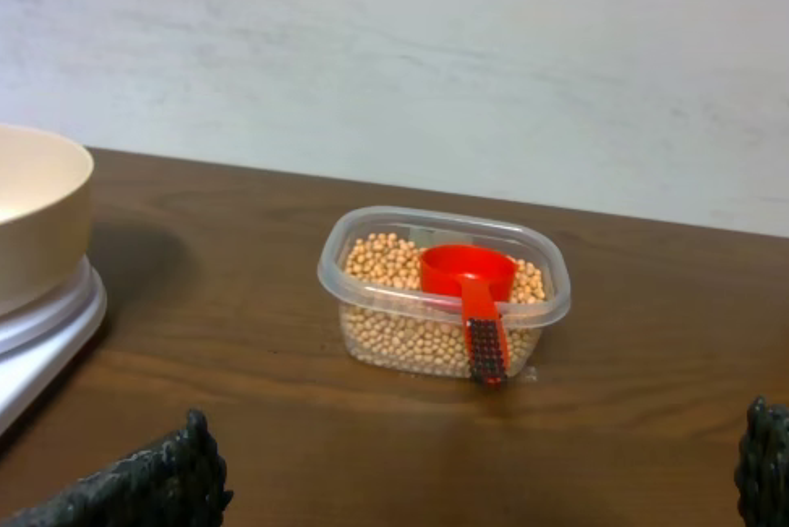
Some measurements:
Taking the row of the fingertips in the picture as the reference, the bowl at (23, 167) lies above it.
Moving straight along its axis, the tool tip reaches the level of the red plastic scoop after 22 centimeters.
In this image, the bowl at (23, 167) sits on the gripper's left.
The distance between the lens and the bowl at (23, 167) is 33 centimeters.
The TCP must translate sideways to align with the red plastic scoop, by 1 centimeter to the right.
